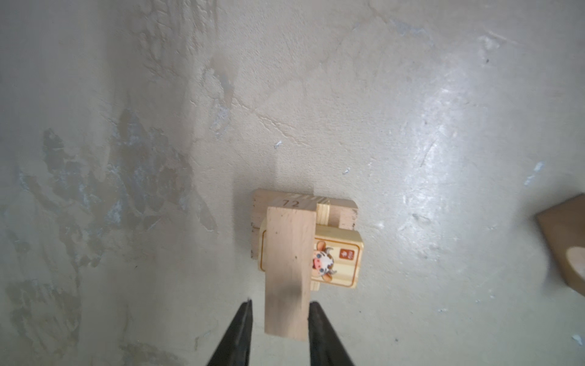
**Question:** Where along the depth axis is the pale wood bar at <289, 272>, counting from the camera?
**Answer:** 11.1 cm

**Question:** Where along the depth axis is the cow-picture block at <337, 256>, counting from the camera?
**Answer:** 11.9 cm

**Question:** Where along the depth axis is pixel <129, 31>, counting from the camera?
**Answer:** 15.2 cm

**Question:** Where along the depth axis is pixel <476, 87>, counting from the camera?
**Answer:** 12.6 cm

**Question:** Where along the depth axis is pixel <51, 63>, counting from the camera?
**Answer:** 16.7 cm

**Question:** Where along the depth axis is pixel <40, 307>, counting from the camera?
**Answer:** 23.4 cm

